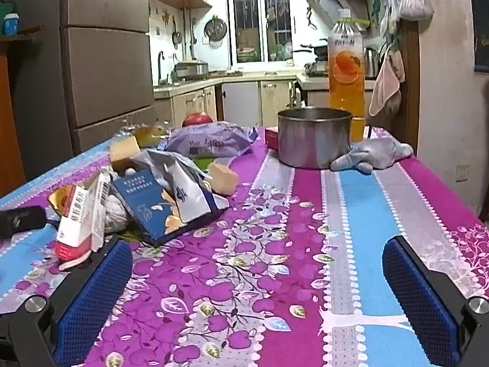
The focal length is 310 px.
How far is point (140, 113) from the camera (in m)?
1.294
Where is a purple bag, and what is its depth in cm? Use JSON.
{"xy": [213, 141], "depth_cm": 60.5}
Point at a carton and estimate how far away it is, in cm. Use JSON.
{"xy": [79, 225], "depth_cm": 31.0}
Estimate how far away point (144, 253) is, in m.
0.304
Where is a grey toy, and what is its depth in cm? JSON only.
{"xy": [374, 154], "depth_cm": 49.8}
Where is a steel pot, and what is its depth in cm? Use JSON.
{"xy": [314, 136], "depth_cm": 50.9}
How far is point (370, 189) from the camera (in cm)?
43.3
